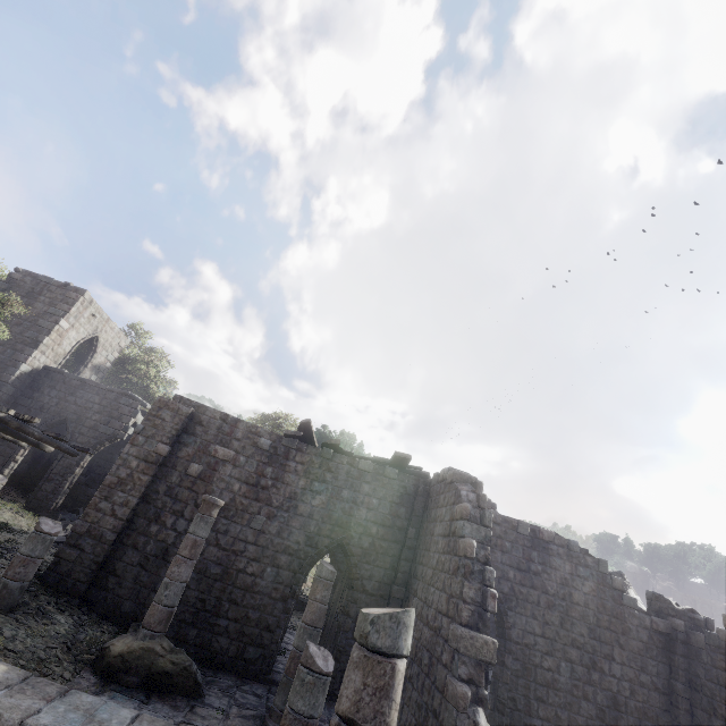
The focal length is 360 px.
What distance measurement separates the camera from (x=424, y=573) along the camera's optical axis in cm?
1037

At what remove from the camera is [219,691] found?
8.95 m

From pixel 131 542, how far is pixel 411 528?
903 cm

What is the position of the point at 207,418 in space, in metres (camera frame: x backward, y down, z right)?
(-13.37, 2.03, -5.74)

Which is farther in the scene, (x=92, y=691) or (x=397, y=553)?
(x=397, y=553)

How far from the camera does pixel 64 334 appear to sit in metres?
20.5

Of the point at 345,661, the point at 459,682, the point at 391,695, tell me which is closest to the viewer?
the point at 391,695

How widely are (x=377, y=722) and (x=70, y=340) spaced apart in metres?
25.4

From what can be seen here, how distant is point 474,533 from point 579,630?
7646 mm

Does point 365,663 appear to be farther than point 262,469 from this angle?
No

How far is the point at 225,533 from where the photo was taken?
1191 centimetres

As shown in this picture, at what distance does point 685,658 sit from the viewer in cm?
1197

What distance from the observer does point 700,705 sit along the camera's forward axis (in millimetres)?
11180

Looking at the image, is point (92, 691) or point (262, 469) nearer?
point (92, 691)

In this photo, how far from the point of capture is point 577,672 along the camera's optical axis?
1171 centimetres

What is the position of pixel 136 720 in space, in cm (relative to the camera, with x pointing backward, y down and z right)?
(-606, 598, -378)

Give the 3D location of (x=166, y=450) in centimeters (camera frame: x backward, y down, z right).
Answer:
(-1231, 298, -668)

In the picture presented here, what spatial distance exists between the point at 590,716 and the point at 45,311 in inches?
1164

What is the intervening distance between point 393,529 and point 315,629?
461cm

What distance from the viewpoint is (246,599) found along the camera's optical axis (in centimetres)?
1125

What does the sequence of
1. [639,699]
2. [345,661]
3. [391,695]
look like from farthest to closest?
1. [639,699]
2. [345,661]
3. [391,695]

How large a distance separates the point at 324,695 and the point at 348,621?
6373 mm

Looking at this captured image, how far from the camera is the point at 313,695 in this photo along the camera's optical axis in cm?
550
